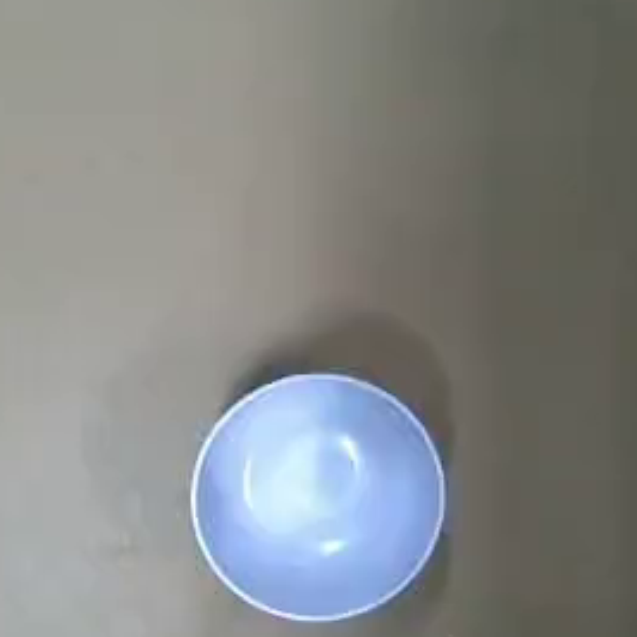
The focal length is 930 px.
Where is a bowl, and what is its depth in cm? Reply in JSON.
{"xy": [316, 478], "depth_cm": 52.5}
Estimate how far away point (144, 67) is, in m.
0.500
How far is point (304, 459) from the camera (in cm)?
52.5
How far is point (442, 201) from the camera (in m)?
0.511
